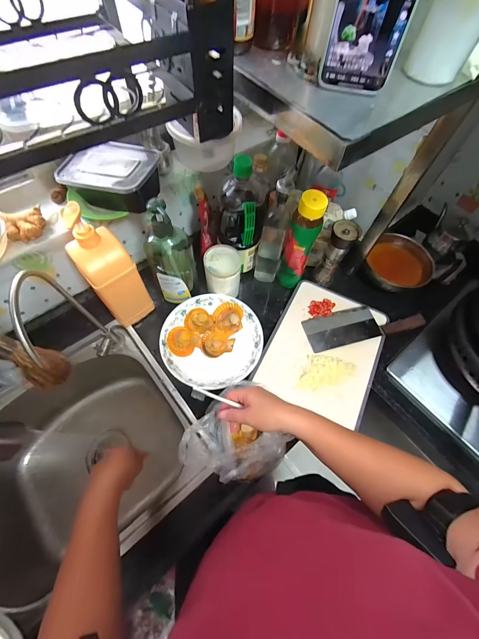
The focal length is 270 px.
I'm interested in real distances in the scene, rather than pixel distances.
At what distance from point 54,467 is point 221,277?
656 mm

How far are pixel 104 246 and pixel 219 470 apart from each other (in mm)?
456

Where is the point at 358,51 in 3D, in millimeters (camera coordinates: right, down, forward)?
(121, -274, 274)

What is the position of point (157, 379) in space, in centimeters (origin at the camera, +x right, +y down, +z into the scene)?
(-18.1, 13.3, 59.5)

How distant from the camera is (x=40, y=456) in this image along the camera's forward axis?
687 mm

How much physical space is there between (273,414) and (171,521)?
292mm

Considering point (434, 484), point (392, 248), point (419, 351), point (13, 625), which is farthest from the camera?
point (392, 248)

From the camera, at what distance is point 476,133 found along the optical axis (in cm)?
64.4

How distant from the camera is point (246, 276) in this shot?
2.354 feet

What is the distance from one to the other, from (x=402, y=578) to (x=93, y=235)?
0.568m

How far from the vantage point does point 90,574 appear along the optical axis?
0.308 m

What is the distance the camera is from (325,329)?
62.6 cm

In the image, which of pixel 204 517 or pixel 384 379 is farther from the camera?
pixel 384 379

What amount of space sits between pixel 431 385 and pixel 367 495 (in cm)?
37.3

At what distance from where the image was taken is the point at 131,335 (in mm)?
641

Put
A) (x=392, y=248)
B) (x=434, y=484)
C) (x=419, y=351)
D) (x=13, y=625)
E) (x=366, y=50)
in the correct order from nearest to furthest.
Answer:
(x=366, y=50), (x=434, y=484), (x=13, y=625), (x=419, y=351), (x=392, y=248)

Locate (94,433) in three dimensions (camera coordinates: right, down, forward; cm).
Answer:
(-39.5, 31.0, 73.4)

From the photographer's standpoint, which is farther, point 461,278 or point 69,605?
point 461,278

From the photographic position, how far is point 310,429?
1.267ft

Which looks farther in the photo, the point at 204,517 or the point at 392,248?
the point at 392,248

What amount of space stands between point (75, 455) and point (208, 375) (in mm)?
464

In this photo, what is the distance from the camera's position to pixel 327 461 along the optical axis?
0.371m

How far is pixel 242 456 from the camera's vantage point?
489 millimetres
